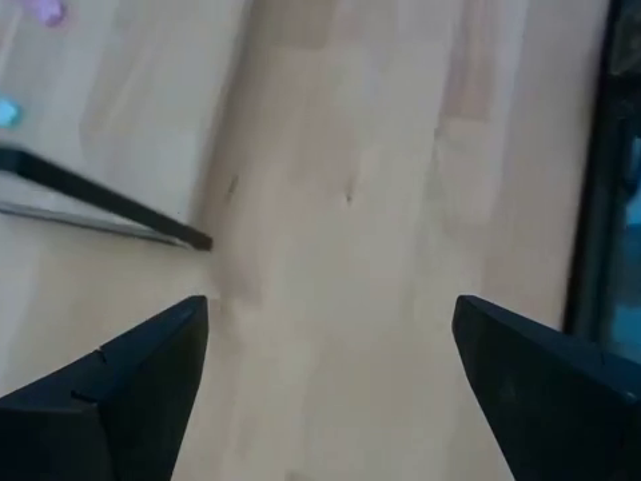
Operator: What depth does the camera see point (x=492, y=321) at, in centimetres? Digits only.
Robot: 9.1
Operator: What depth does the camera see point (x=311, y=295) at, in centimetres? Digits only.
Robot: 29.8
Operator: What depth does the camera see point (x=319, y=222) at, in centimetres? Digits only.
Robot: 30.9
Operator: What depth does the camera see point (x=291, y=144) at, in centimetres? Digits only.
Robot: 32.3
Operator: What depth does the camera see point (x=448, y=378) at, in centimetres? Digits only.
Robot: 27.9
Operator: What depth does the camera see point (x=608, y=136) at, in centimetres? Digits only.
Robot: 29.7
